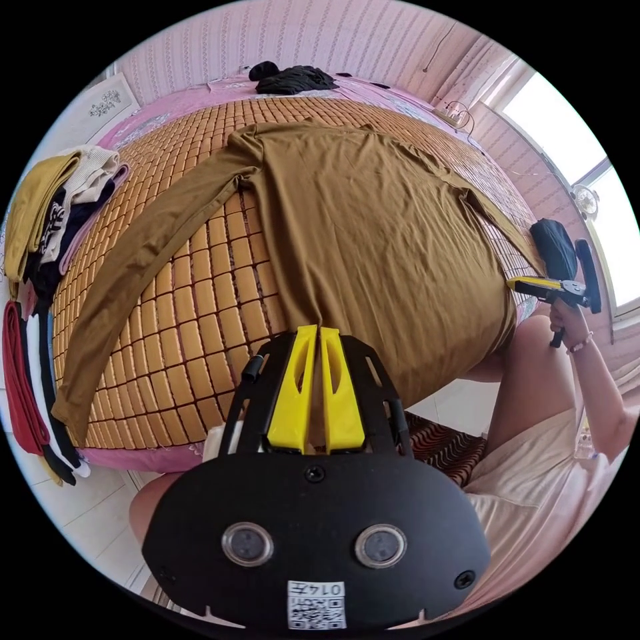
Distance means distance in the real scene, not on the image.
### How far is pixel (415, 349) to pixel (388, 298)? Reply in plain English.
Measured point to point, pixel (415, 349) and pixel (388, 298) are 2.5 in apart.

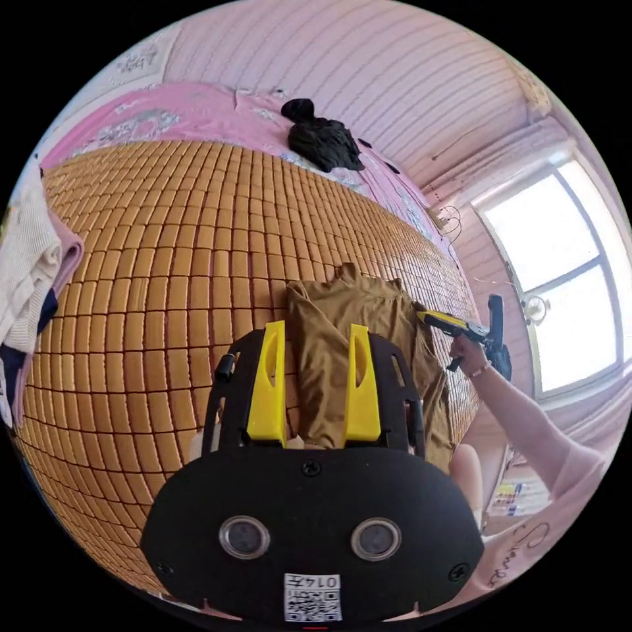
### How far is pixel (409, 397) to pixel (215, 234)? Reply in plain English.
Measured point to point, pixel (409, 397) and pixel (215, 234) are 10.3 in apart.

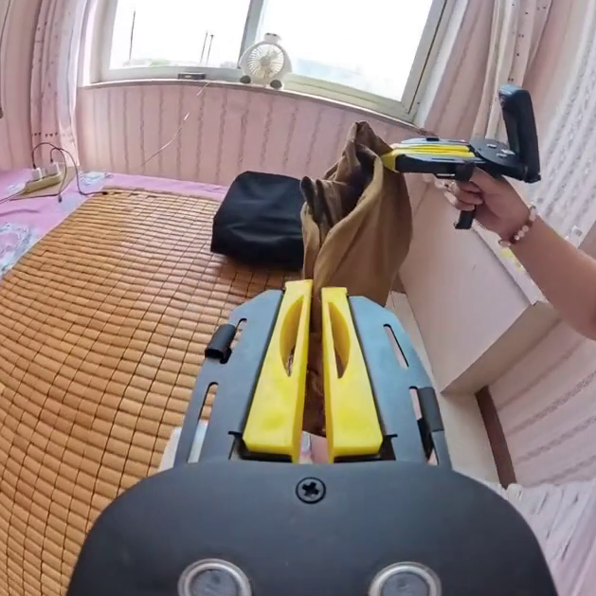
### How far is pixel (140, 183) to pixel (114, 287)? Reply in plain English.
Measured point to point, pixel (140, 183) and pixel (114, 287) are 22.5 in apart.

